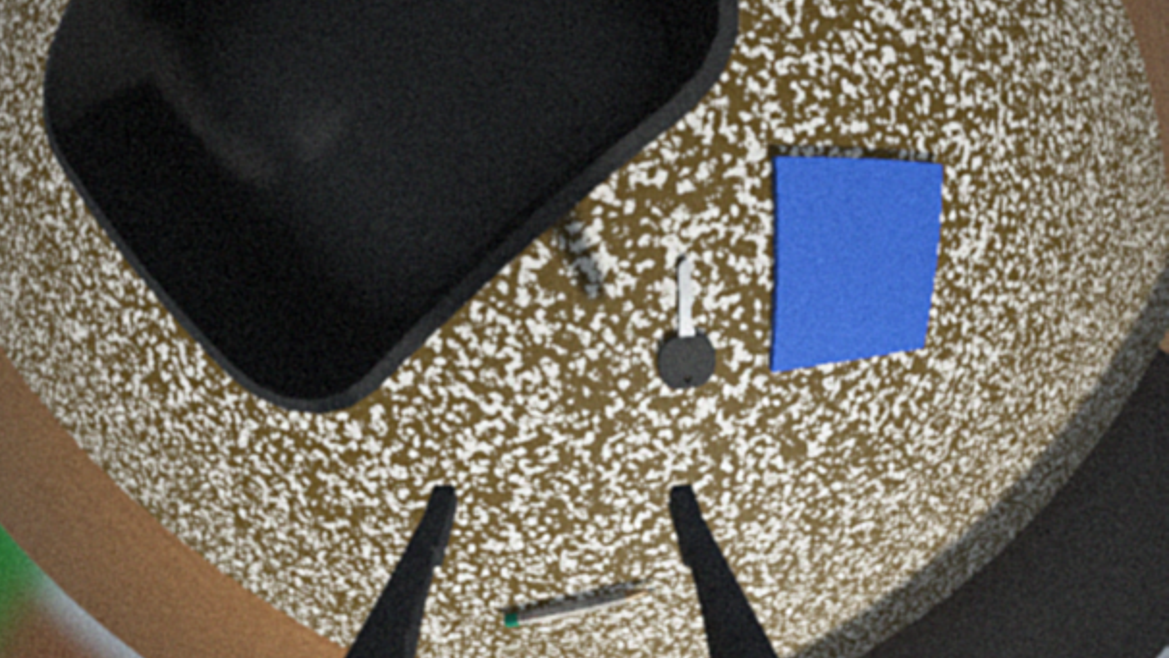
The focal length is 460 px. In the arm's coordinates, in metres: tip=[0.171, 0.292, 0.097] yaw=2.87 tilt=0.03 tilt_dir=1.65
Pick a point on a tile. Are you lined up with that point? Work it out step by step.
Tile: at (851, 257)
Where the gripper would land: (561, 411)
Gap right in the image: about 0.124 m
Gap up in the image: about 0.076 m
Image right, in the arm's axes = (cos(yaw), sin(yaw)) = (cos(2.87), sin(2.87)) = (-0.963, 0.268)
Image up, in the arm's axes = (-sin(yaw), cos(yaw)) = (-0.268, -0.963)
Move = gap right * image right + gap up * image up = 0.124 * (-0.963, 0.268) + 0.076 * (-0.268, -0.963) = (-0.140, -0.040) m
Target = tip + move = (0.171, 0.292) + (-0.140, -0.040) = (0.031, 0.252) m
Distance to move = sqrt((-0.140)^2 + (-0.040)^2) = 0.146 m
Lined up (within 0.02 m)? 0.146 >= 0.02, so no
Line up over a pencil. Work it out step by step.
Pencil: at (573, 606)
Where the gripper would land: (561, 411)
Gap right in the image: about 0.009 m
Gap up in the image: about -0.144 m
Image right, in the arm's axes = (cos(yaw), sin(yaw)) = (cos(2.87), sin(2.87)) = (-0.963, 0.268)
Image up, in the arm's axes = (-sin(yaw), cos(yaw)) = (-0.268, -0.963)
Move = gap right * image right + gap up * image up = 0.009 * (-0.963, 0.268) + (-0.144) * (-0.268, -0.963) = (0.030, 0.141) m
Target = tip + move = (0.171, 0.292) + (0.030, 0.141) = (0.201, 0.433) m
Distance to move = sqrt(0.030^2 + 0.141^2) = 0.144 m
Lined up to begin with (within 0.02 m)? 0.144 >= 0.02, so no
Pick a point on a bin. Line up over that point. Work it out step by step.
Bin: at (367, 105)
Where the gripper would land: (561, 411)
Gap right in the image: about -0.071 m
Gap up in the image: about 0.133 m
Image right, in the arm's axes = (cos(yaw), sin(yaw)) = (cos(2.87), sin(2.87)) = (-0.963, 0.268)
Image up, in the arm's axes = (-sin(yaw), cos(yaw)) = (-0.268, -0.963)
Move = gap right * image right + gap up * image up = -0.071 * (-0.963, 0.268) + 0.133 * (-0.268, -0.963) = (0.033, -0.147) m
Target = tip + move = (0.171, 0.292) + (0.033, -0.147) = (0.204, 0.145) m
Distance to move = sqrt(0.033^2 + (-0.147)^2) = 0.151 m
Lined up to begin with (within 0.02 m)? 0.151 >= 0.02, so no
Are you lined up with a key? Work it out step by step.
Key: at (685, 344)
Where the gripper would land: (561, 411)
Gap right in the image: about 0.052 m
Gap up in the image: about 0.034 m
Image right, in the arm's axes = (cos(yaw), sin(yaw)) = (cos(2.87), sin(2.87)) = (-0.963, 0.268)
Image up, in the arm's axes = (-sin(yaw), cos(yaw)) = (-0.268, -0.963)
Move = gap right * image right + gap up * image up = 0.052 * (-0.963, 0.268) + 0.034 * (-0.268, -0.963) = (-0.059, -0.019) m
Target = tip + move = (0.171, 0.292) + (-0.059, -0.019) = (0.112, 0.273) m
Distance to move = sqrt((-0.059)^2 + (-0.019)^2) = 0.062 m
Lined up (within 0.02 m)? 0.062 >= 0.02, so no
